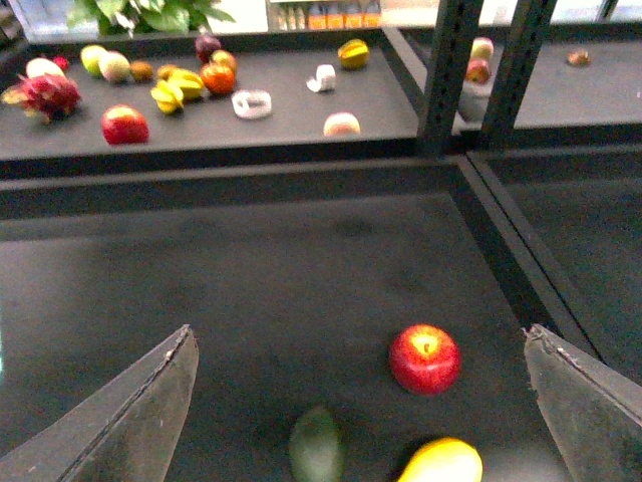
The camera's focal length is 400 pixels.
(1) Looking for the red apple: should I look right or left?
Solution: right
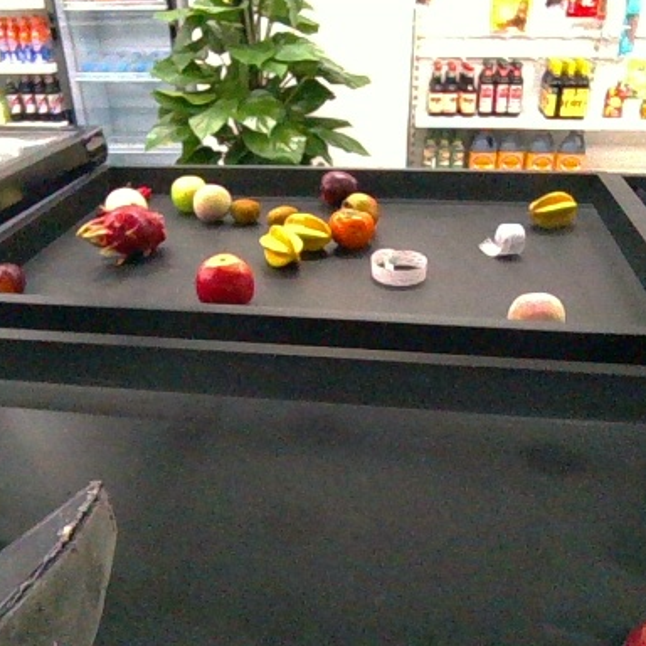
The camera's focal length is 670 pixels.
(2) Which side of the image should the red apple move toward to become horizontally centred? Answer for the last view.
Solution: right
